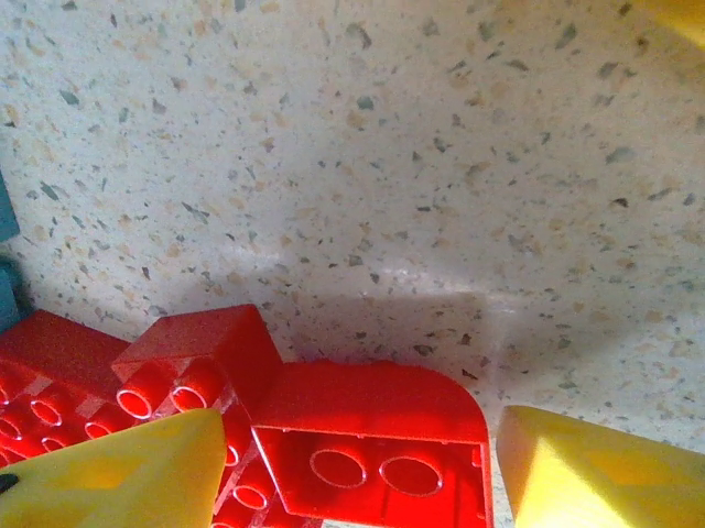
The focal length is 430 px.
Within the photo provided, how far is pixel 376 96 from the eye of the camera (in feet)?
0.243

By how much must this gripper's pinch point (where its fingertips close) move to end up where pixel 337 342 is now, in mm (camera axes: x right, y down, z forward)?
(-5, -17, 11)

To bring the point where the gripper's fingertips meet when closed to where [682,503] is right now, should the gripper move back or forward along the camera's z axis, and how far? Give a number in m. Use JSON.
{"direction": "back", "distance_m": 0.036}

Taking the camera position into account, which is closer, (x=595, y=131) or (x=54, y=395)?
(x=595, y=131)

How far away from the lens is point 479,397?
101mm

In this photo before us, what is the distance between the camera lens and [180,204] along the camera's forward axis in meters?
0.096

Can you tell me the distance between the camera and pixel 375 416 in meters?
0.085

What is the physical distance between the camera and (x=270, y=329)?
108 millimetres

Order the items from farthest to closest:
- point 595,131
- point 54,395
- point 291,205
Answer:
point 54,395 > point 291,205 > point 595,131

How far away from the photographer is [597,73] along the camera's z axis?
64 mm

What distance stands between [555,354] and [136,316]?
107mm

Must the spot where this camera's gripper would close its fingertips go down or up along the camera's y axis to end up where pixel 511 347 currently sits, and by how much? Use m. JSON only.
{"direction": "up", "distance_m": 0.018}

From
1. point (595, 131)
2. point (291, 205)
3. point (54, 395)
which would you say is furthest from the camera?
point (54, 395)

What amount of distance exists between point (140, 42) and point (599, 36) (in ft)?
0.257

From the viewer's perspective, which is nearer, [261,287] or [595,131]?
[595,131]

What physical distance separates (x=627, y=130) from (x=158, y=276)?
0.104 m

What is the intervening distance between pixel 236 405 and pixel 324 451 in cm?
2.2

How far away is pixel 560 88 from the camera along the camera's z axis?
0.066 metres

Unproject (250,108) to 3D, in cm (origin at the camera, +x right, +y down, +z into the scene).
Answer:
(-1.9, -3.0, 8.1)

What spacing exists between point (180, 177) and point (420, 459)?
0.076 meters

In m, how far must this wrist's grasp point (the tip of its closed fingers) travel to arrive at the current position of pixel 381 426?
0.012

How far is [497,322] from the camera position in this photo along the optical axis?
90 mm

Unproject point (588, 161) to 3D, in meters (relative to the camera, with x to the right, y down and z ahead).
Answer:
(0.039, -0.018, 0.070)

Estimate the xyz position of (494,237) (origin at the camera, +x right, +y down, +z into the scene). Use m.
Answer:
(0.026, -0.006, 0.081)

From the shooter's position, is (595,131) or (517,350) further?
(517,350)

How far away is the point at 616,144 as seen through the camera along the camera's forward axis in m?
0.068

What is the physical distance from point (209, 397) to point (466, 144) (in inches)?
2.85
